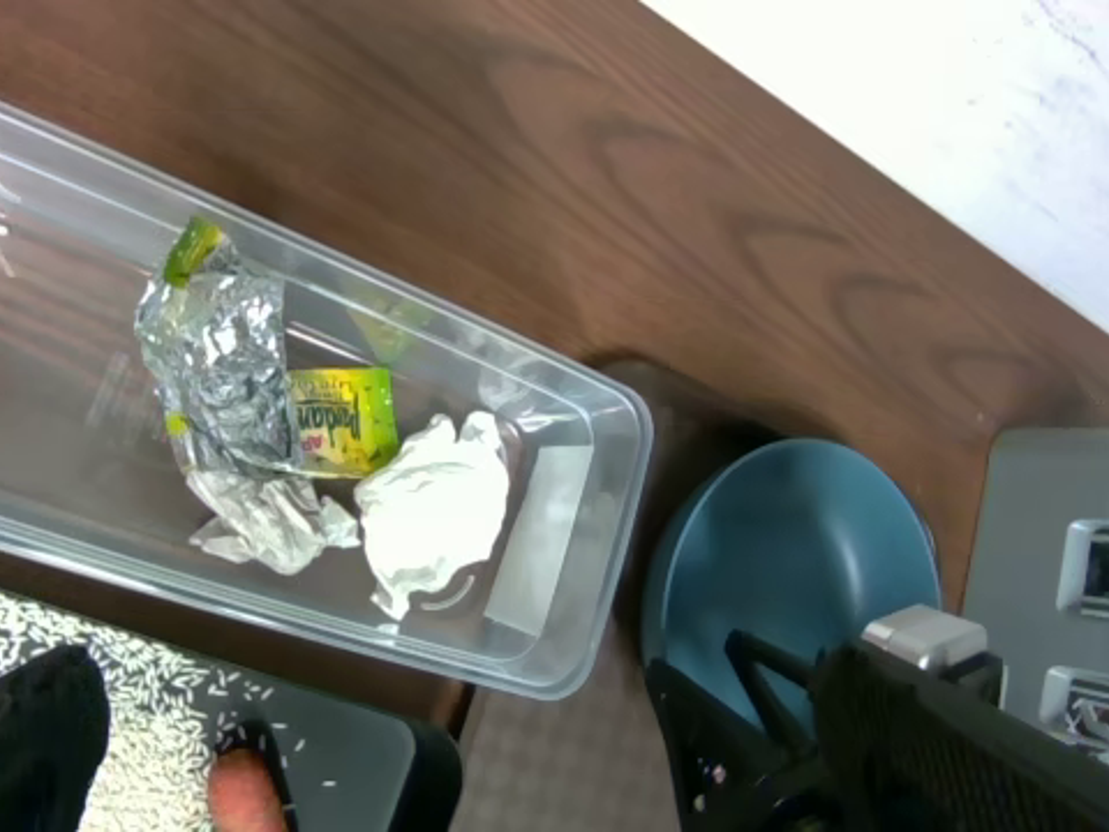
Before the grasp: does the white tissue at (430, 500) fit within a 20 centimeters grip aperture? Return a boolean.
True

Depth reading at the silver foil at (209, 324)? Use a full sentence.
The silver foil at (209, 324) is at a depth of 27.4 centimeters.

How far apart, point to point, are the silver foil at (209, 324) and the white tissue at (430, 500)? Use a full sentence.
The Euclidean distance from the silver foil at (209, 324) to the white tissue at (430, 500) measures 13.3 centimeters.

